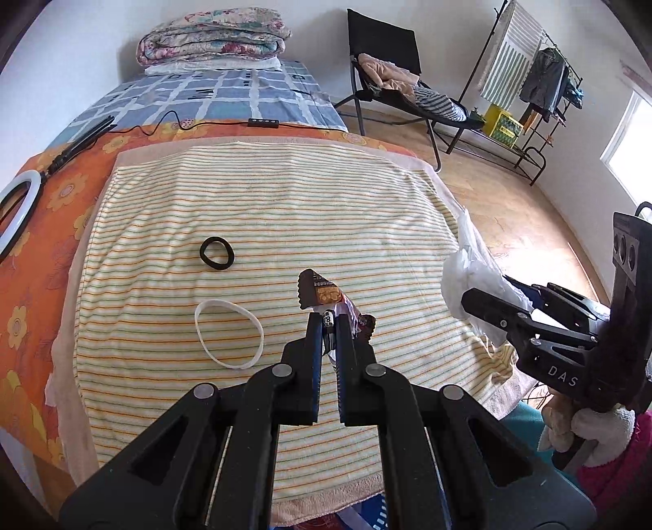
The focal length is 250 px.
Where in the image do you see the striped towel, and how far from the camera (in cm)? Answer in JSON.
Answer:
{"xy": [285, 196], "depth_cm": 33.5}

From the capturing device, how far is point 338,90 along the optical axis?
5.000 feet

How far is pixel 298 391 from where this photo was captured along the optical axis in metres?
0.07

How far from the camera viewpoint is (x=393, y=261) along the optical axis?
321 mm

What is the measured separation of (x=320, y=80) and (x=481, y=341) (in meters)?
1.80

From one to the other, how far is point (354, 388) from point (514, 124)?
2365 millimetres

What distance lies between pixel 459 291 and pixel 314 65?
178.8cm

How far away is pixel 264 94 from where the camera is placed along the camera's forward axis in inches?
26.78

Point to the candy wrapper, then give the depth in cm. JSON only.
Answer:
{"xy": [322, 292], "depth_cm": 12.8}

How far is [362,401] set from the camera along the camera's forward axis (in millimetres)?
69

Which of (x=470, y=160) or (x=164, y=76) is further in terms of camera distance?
(x=470, y=160)

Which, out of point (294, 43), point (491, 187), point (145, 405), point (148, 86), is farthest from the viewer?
point (491, 187)

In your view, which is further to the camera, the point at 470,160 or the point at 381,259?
the point at 470,160

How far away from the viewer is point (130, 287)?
202 mm

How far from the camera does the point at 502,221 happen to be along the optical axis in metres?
1.22

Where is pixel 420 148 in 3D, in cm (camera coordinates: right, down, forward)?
(61.8, -71.7, 147.2)

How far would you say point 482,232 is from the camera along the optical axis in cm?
105.4

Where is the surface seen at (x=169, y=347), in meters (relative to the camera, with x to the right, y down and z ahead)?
(-0.143, 0.082, 0.186)

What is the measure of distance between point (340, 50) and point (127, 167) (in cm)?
164.1
